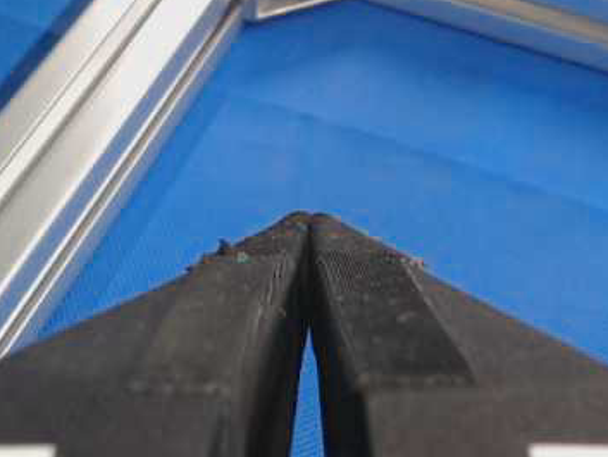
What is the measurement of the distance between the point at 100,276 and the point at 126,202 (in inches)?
0.97

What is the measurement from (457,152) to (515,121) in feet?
0.08

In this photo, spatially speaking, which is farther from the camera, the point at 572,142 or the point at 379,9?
the point at 379,9

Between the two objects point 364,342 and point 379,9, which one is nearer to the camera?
point 364,342

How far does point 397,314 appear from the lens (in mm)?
98

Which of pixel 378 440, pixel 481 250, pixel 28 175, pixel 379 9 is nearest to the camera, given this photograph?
pixel 378 440

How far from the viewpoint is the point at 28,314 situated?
0.822 feet

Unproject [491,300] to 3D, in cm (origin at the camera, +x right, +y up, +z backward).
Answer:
(4.7, -1.8, -27.6)

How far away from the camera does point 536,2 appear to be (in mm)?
327

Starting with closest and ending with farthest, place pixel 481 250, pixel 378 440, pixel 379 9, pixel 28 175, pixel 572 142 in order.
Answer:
1. pixel 378 440
2. pixel 28 175
3. pixel 481 250
4. pixel 572 142
5. pixel 379 9

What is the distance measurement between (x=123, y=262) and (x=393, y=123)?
0.09 m

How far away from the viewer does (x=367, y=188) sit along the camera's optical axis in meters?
0.30

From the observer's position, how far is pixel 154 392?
0.08 m

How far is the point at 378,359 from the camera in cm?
8.5

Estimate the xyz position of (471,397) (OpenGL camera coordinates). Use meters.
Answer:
(0.011, -0.012, -0.076)

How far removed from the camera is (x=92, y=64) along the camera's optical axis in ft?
0.93

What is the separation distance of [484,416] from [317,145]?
23.5 cm

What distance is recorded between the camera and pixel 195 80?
0.31 metres

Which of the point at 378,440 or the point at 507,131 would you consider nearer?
the point at 378,440

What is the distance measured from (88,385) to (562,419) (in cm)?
3.3

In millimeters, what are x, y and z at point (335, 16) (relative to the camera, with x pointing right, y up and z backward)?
(10, 66, -341)

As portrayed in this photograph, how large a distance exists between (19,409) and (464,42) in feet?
0.92

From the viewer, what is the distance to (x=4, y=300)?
235 millimetres
